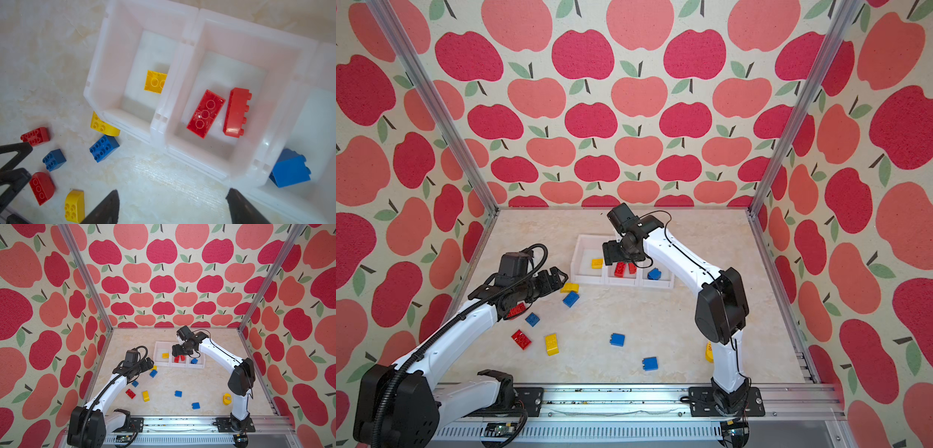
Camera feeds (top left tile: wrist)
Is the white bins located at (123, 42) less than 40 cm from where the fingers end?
yes

